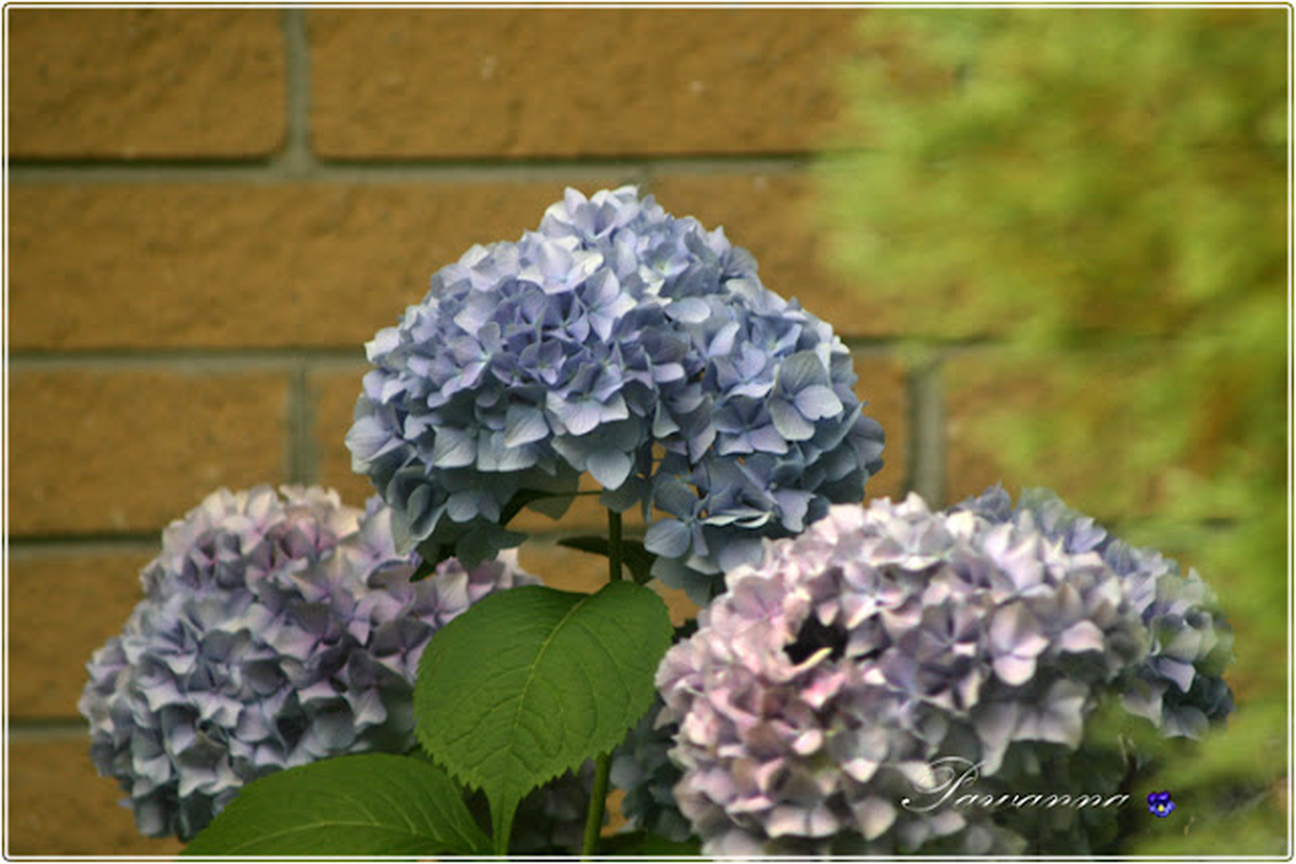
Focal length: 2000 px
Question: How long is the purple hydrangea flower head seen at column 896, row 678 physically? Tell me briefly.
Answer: I'd guess 13.5 cm.

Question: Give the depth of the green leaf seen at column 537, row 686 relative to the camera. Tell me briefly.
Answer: 55.3 cm or so.

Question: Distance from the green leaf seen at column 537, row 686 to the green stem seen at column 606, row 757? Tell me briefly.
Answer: Just about 3.3 cm.

